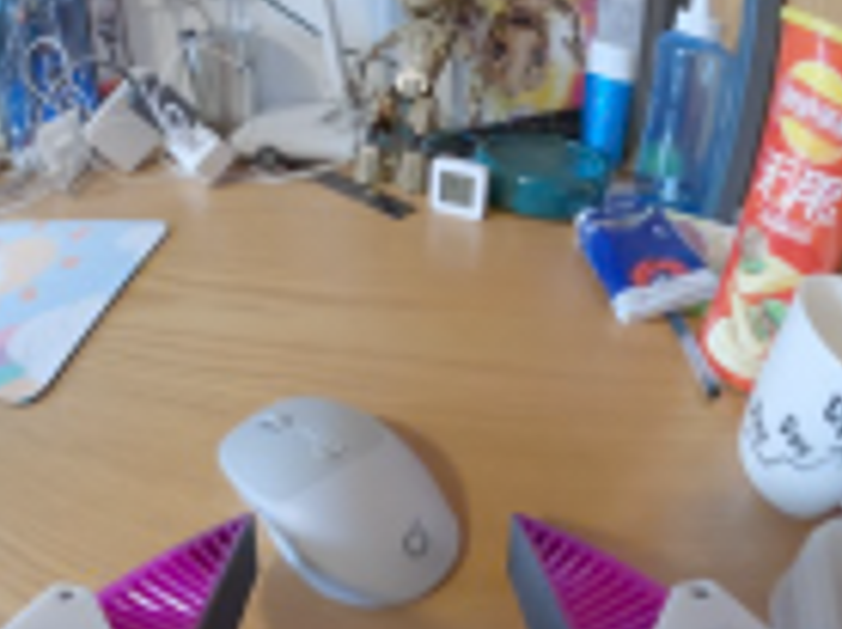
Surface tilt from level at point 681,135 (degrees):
77
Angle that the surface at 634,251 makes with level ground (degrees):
10
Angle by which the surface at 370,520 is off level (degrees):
27
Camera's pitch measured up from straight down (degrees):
51
